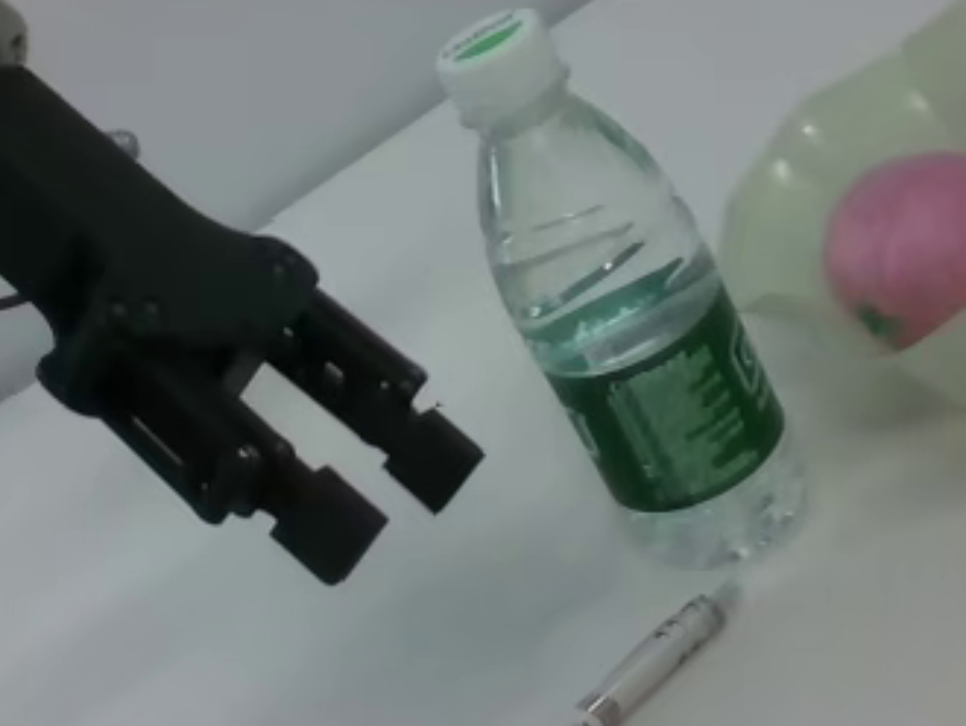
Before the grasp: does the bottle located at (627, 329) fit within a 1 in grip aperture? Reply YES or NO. NO.
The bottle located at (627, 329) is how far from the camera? 50.2 cm.
